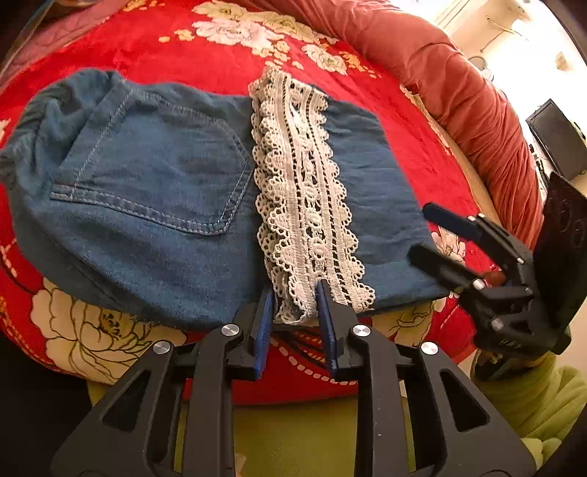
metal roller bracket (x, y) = no metal roller bracket visible
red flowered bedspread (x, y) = (205, 55)
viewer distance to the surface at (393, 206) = 195 millimeters
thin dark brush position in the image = no thin dark brush in view
